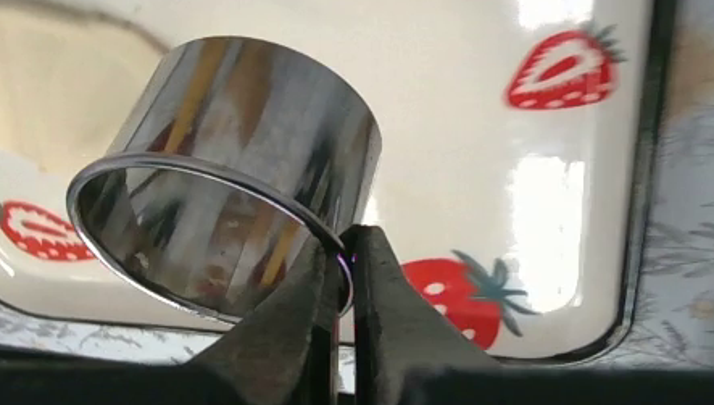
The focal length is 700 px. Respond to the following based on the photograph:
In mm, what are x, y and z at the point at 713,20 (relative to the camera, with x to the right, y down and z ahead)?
(111, -57, 213)

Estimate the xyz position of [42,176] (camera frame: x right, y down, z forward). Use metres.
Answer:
(-0.154, -0.013, 0.338)

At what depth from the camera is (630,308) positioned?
0.316 meters

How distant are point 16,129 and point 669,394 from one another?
333mm

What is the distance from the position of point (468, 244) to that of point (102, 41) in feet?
0.570

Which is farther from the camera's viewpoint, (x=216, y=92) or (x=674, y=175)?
(x=674, y=175)

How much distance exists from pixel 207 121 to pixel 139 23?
0.153 meters

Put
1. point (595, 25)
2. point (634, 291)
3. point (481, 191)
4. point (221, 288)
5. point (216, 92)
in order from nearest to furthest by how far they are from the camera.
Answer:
point (216, 92)
point (221, 288)
point (595, 25)
point (481, 191)
point (634, 291)

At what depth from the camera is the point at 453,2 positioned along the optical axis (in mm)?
226

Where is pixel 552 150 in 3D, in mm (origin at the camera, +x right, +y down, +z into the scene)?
(73, -20, 262)

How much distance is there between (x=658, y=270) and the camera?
29.8cm

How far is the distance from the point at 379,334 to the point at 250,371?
19mm

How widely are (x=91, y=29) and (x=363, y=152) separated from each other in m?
0.168

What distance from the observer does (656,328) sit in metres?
0.326

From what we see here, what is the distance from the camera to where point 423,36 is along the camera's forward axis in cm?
23.8

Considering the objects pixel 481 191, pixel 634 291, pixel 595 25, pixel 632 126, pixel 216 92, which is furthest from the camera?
pixel 634 291

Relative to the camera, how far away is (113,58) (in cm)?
27.0

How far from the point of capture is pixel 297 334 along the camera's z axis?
8.7 centimetres

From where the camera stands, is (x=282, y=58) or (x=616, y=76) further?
(x=616, y=76)

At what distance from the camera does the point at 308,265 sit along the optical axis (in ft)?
0.381

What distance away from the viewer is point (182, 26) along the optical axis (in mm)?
255

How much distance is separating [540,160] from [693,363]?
149 mm
